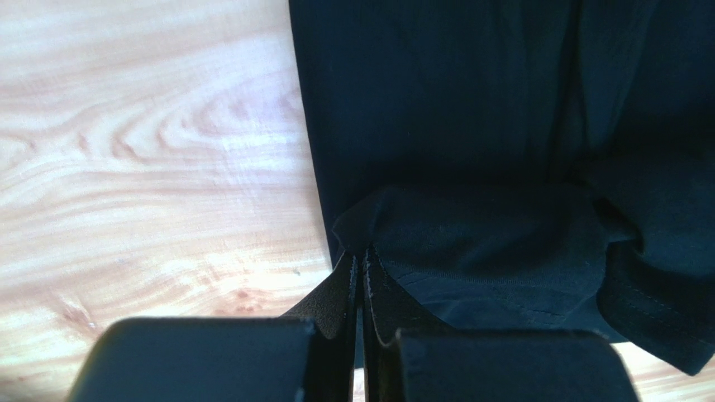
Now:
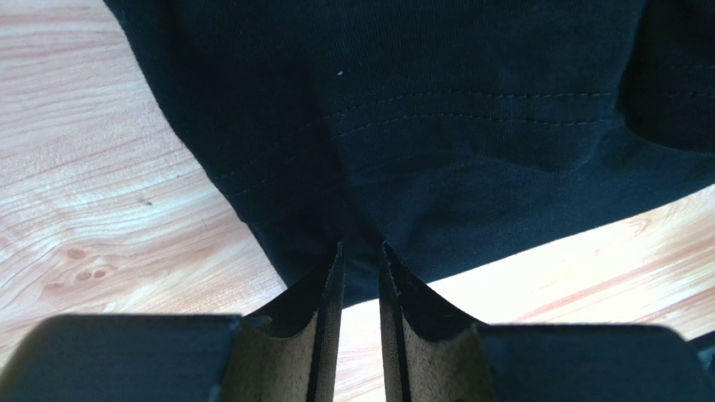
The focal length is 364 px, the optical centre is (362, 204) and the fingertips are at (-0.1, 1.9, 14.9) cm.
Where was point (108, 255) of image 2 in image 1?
[259, 298]
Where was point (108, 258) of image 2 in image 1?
[259, 300]
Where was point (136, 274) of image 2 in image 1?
[271, 313]
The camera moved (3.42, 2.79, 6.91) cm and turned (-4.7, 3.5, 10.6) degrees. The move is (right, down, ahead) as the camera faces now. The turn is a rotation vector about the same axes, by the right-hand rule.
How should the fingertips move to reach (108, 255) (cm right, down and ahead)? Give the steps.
In image 1: (259, 298)
Lens distortion: small
With the camera's turn undone = (259, 298) rotated by (4.7, -3.5, -10.6) degrees = (253, 287)
Parallax in x = 253 - 108 = 145 px
Pixels from centre = 253 - 362 = -109 px
Depth = (focal length * move right - pixels from centre * move ahead) / parallax = (364 * 3.42 - (-109) * 6.91) / 145 = (1244.88 - (-753.19)) / 145 = 1998.07 / 145 = 13.8 cm
Right of the camera ~ -9.8 cm
Down from the camera ~ 2.0 cm
From the fingertips = (right, down, depth) - fingertips = (-9.8, 2.0, 13.8) - (-0.1, 1.9, 14.9) = (-9.7, 0.1, -1.1) cm
Would closing now pinch that exact spot? no
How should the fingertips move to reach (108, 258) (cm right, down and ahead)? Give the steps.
In image 1: (259, 300)
Lens distortion: small
With the camera's turn undone = (259, 300) rotated by (4.7, -3.5, -10.6) degrees = (254, 289)
Parallax in x = 254 - 108 = 146 px
Pixels from centre = 254 - 362 = -108 px
Depth = (focal length * move right - pixels from centre * move ahead) / parallax = (364 * 3.42 - (-108) * 6.91) / 146 = (1244.88 - (-746.28)) / 146 = 1991.16 / 146 = 13.6 cm
Right of the camera = (x - centre x) * depth / focal length = (108 - 362) * 13.6 / 364 = -9.5 cm
Down from the camera = (y - centre y) * depth / focal length = (258 - 204) * 13.6 / 364 = 2.0 cm
From the fingertips = (right, down, depth) - fingertips = (-9.5, 2.0, 13.6) - (-0.1, 1.9, 14.9) = (-9.4, 0.1, -1.3) cm
Would closing now pinch that exact spot? no
